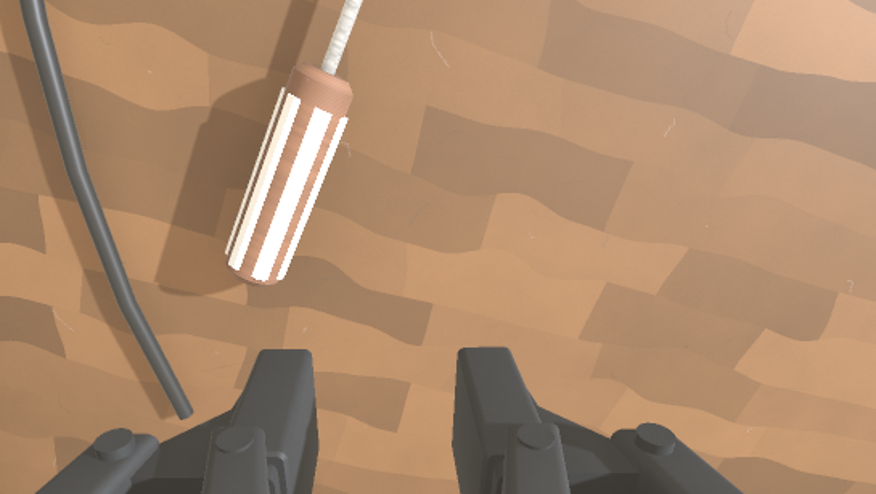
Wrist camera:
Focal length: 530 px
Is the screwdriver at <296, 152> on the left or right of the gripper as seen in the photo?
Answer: left
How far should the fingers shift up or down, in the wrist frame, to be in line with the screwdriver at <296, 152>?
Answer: up by 1.1 in
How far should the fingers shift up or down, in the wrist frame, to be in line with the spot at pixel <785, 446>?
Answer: down by 4.2 in
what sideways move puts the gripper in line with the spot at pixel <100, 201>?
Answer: left by 4.0 in
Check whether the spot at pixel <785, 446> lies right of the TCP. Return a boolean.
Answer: true
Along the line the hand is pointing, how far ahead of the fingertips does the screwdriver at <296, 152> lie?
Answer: around 3.6 in
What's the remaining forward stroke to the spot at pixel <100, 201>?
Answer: around 4.5 in
